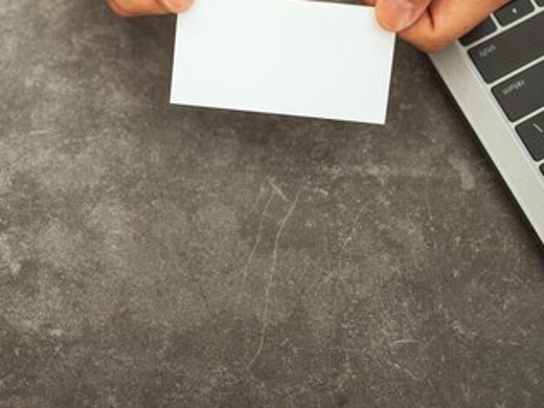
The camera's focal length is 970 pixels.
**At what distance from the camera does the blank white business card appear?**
39.7 cm

